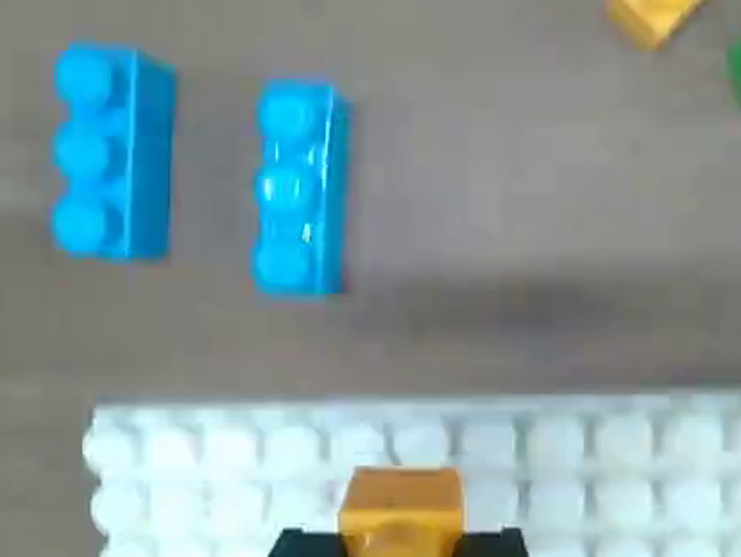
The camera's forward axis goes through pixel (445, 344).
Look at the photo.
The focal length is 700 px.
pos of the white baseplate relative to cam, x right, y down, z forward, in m (0.112, 0.081, 0.325)
